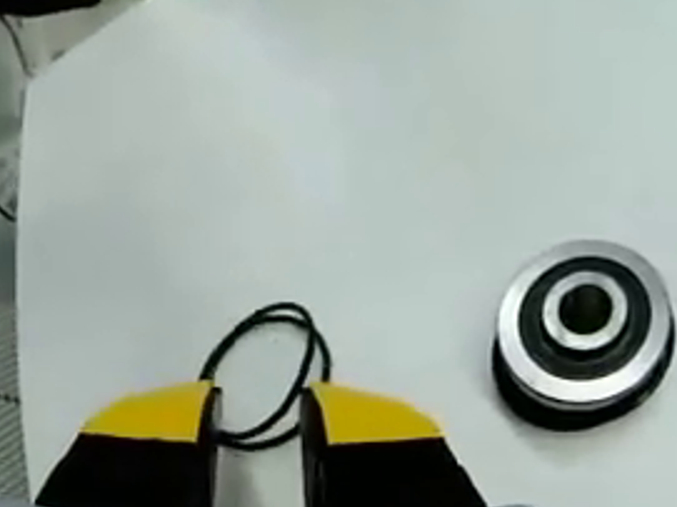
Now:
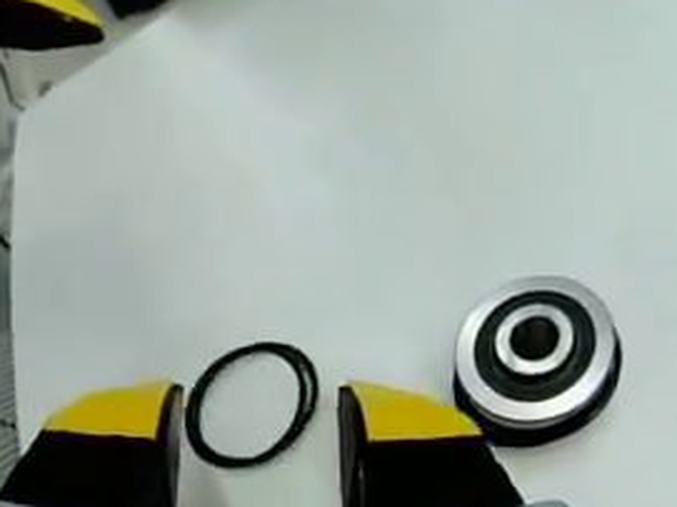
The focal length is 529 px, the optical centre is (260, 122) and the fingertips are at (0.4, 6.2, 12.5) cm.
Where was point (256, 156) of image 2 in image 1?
[271, 117]
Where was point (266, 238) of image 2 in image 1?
[283, 202]
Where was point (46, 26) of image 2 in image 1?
out of view
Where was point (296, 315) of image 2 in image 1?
[316, 284]
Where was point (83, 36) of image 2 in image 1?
out of view
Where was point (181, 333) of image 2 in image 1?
[199, 306]
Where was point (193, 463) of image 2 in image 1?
[225, 455]
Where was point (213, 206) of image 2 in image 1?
[227, 170]
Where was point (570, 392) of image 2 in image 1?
[623, 370]
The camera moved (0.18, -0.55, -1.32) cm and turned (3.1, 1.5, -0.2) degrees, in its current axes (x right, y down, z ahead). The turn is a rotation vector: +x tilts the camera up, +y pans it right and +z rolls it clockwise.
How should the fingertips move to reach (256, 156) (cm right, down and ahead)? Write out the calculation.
Match in image 1: (271, 117)
Lens distortion: small
Without the rotation = (271, 117) rotated by (-3.1, -1.5, 0.2) degrees = (257, 146)
Parallax in y = 146 - 156 = -10 px
Pixels from centre = 146 - 122 = 24 px
Depth = (focal length * move down - pixels from centre * move ahead) / parallax = (529 * (-0.55) - 24 * (-1.32)) / (-10) = (-290.95 - (-31.68)) / (-10) = -259.27 / (-10) = 25.9 cm
Right of the camera = (x - centre x) * depth / focal length = (256 - 260) * 25.9 / 529 = -0.2 cm
Down from the camera = (y - centre y) * depth / focal length = (156 - 122) * 25.9 / 529 = 1.7 cm
From the fingertips = (right, down, depth) - fingertips = (-0.2, 1.7, 25.9) - (0.4, 6.2, 12.5) = (-0.6, -4.5, 13.4) cm
Between the fingers? no
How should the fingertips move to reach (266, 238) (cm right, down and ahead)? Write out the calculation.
Match in image 1: (283, 202)
Lens distortion: small
Without the rotation = (283, 202) rotated by (-3.1, -1.5, 0.2) degrees = (269, 232)
Parallax in y = 232 - 238 = -6 px, too small to triangulate
Depth by eye: about 20.8 cm
Right of the camera = (x - centre x) * depth / focal length = (266 - 260) * 20.8 / 529 = 0.2 cm
Down from the camera = (y - centre y) * depth / focal length = (238 - 122) * 20.8 / 529 = 4.6 cm
From the fingertips = (right, down, depth) - fingertips = (0.2, 4.6, 20.8) - (0.4, 6.2, 12.5) = (-0.2, -1.6, 8.3) cm
Between the fingers? no
